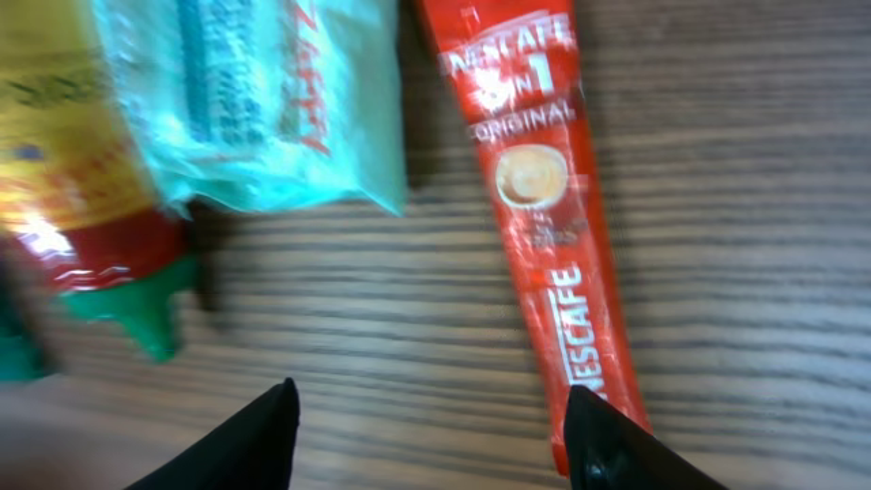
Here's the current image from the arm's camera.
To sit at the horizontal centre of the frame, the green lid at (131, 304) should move right.
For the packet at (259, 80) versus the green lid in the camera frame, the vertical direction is up.
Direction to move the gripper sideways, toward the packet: left.
